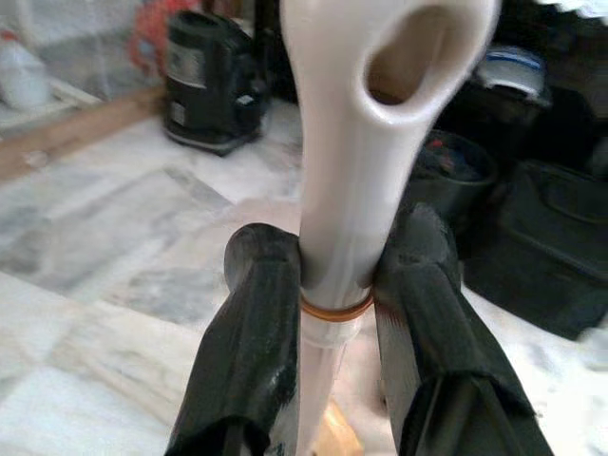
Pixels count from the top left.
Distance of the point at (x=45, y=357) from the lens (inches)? Maybe 31.6 inches.
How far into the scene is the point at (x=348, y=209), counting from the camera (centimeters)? I'd estimate 7.8 centimeters.
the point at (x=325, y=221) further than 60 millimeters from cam yes
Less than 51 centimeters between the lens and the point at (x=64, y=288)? no
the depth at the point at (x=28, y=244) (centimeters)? I'd say 97.8 centimeters.
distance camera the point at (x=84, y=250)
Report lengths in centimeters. Maybe 99.2 centimeters.
